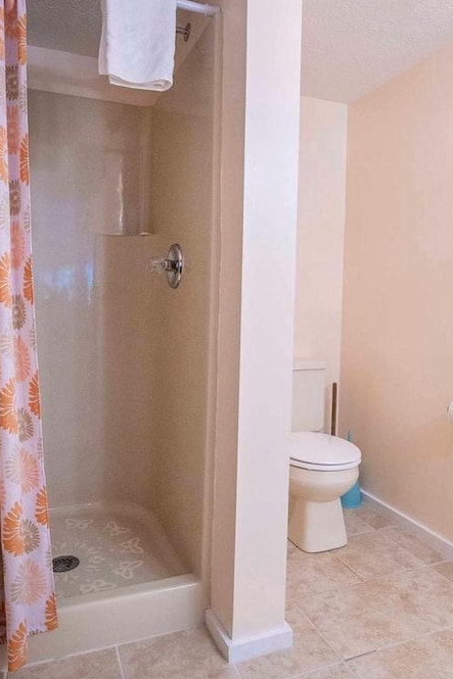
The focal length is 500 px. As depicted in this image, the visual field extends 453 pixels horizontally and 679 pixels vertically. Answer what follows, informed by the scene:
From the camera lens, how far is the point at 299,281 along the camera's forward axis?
2873mm

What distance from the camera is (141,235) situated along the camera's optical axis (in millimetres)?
2543

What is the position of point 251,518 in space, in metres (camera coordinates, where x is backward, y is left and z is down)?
(-1.63, -0.08, 0.57)

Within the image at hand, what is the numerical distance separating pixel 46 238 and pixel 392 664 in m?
2.24

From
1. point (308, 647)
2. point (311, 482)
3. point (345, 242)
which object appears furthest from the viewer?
point (345, 242)

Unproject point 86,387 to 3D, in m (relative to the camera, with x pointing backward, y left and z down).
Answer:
(-2.60, 0.73, 0.25)

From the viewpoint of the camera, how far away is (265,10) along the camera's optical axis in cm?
148

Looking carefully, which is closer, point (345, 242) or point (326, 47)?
point (326, 47)

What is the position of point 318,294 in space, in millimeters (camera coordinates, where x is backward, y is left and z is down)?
(-2948, -544, -271)

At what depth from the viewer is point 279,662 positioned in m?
1.65

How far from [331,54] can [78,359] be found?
1.95 meters

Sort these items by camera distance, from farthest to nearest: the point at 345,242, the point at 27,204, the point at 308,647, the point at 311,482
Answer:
the point at 345,242 → the point at 311,482 → the point at 308,647 → the point at 27,204

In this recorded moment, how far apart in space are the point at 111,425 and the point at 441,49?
8.03ft

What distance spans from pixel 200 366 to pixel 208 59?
113 cm

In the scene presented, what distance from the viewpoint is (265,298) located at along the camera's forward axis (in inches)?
61.9

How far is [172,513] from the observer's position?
88.3 inches

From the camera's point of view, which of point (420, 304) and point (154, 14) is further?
point (420, 304)

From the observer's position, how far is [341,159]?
2918 millimetres

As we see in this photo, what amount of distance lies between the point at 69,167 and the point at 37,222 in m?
0.32

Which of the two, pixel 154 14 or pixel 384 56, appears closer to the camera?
pixel 154 14

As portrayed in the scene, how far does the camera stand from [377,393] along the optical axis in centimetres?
274

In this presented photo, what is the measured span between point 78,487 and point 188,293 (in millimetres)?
1289

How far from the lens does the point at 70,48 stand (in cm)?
230
